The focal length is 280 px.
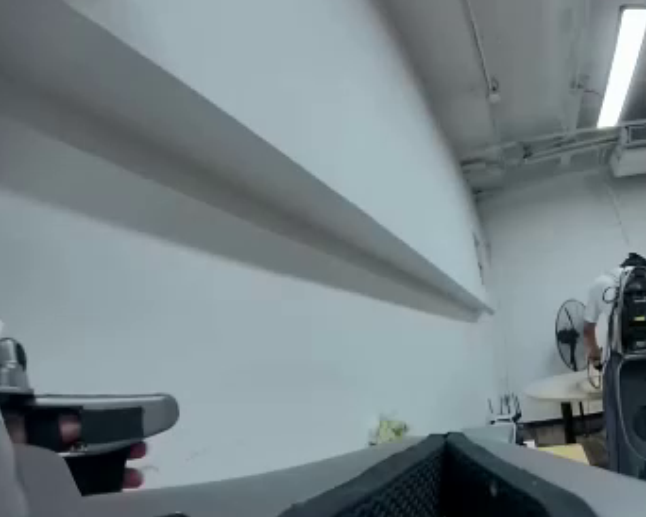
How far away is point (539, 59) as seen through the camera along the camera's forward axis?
161.7cm

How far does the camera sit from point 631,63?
101.7 centimetres

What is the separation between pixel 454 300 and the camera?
74.73 inches

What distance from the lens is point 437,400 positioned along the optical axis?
1211mm

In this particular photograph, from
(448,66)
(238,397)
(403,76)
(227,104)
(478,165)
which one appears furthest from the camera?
(478,165)

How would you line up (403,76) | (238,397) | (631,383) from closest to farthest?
(238,397) → (631,383) → (403,76)

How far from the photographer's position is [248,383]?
1.780 feet

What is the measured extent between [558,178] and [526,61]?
1.815 m

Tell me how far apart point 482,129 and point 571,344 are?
232.2 centimetres

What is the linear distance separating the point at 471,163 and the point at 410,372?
2.576 meters

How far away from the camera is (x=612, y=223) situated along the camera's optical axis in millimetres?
2161

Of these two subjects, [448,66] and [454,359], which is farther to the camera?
[448,66]

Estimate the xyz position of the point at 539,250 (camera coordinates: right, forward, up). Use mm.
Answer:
(2468, 2698, 173)

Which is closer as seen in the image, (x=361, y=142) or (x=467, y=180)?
(x=361, y=142)

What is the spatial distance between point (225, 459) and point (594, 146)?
3.802 metres

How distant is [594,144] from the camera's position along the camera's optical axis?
208.7 centimetres

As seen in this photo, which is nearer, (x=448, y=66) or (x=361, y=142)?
(x=361, y=142)

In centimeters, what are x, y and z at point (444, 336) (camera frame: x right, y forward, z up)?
(69.4, 153.3, -46.2)

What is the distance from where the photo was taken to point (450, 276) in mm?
1317

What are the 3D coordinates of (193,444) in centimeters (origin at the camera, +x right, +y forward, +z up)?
(-22.8, 42.3, -28.0)

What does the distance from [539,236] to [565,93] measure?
65.94 inches

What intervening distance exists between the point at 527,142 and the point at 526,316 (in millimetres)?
1934

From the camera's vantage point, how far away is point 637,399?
1.826ft
